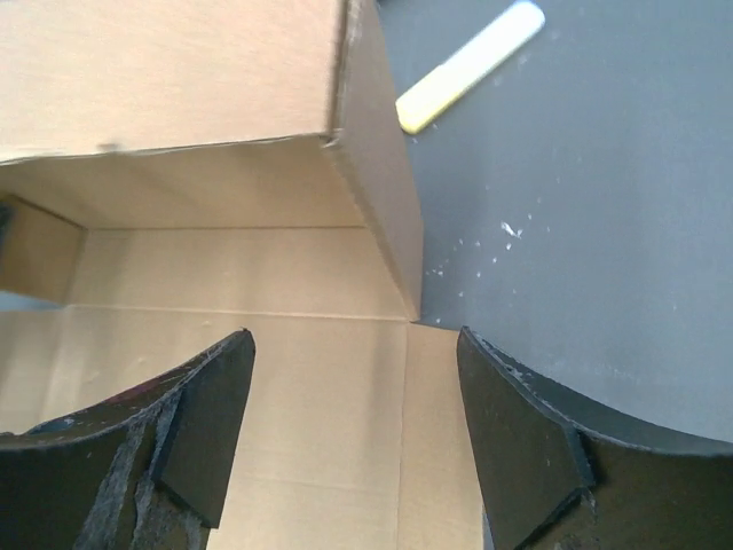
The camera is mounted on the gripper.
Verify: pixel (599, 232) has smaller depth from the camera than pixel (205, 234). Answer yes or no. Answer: yes
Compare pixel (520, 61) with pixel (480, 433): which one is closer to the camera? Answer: pixel (480, 433)
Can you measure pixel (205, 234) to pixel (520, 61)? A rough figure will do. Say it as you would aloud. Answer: twenty-five centimetres
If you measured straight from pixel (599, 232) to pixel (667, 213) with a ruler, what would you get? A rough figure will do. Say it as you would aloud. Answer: four centimetres
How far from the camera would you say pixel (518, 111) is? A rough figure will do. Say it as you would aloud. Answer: twenty-nine centimetres
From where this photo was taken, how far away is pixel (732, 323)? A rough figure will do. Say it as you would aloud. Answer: twenty-three centimetres
